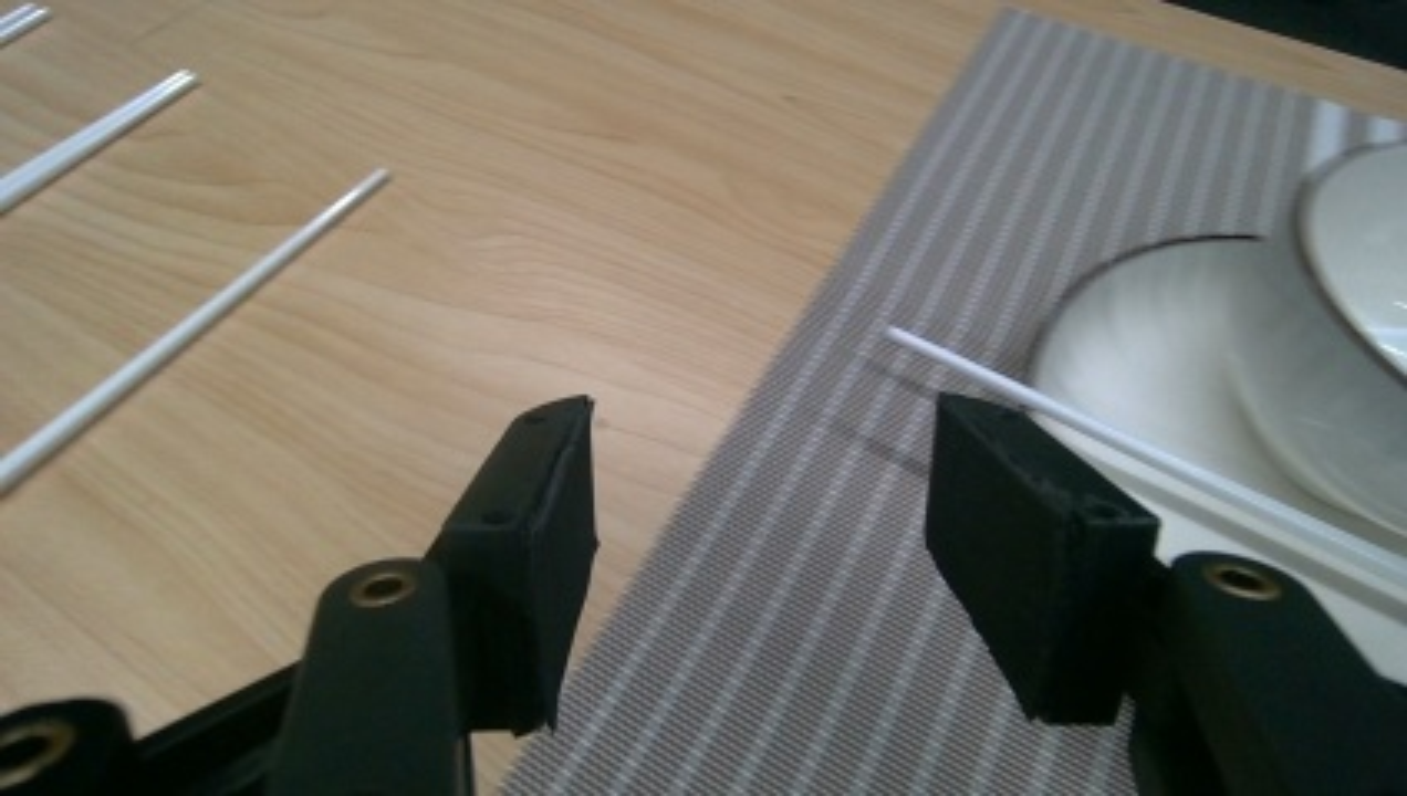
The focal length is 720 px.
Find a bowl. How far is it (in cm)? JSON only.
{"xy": [1315, 346], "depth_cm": 17.0}
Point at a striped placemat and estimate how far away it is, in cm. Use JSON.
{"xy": [788, 671], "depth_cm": 19.0}
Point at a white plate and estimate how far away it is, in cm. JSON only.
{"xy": [1126, 366], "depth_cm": 23.5}
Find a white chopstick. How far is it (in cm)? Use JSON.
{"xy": [51, 439], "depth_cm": 21.8}
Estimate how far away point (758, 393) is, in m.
0.236
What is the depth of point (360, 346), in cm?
24.2
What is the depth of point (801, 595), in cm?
20.1
